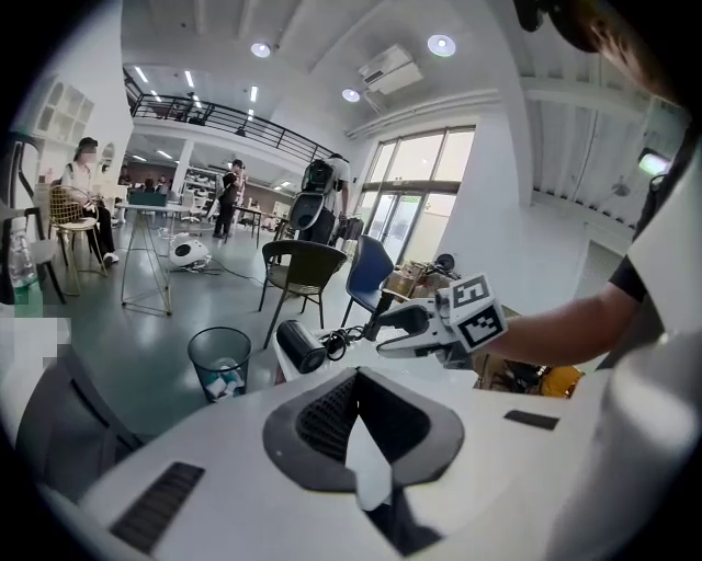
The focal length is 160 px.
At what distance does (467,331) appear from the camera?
0.18 metres

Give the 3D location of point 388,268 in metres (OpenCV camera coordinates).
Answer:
(0.287, -0.100, 1.329)

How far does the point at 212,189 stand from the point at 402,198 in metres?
5.50

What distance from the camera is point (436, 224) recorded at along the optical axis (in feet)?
10.77

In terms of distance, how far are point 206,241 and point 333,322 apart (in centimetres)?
282.2

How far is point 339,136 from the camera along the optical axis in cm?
475.1

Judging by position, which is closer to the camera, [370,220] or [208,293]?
[208,293]

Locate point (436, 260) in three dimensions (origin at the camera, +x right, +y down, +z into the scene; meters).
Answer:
(1.496, -0.382, 2.815)

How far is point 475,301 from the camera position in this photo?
17.7cm

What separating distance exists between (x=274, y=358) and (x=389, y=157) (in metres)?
5.79

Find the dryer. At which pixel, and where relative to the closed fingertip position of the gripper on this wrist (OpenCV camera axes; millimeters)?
[299,345], offset (-115, 76, 201)

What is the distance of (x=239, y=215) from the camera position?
4.72m

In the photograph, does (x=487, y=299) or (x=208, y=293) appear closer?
(x=487, y=299)

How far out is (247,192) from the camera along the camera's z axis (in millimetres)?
5016

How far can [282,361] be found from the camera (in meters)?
0.33

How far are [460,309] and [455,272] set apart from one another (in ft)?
9.70

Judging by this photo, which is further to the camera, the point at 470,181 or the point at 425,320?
the point at 470,181

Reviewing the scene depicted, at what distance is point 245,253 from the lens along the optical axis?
2471 millimetres
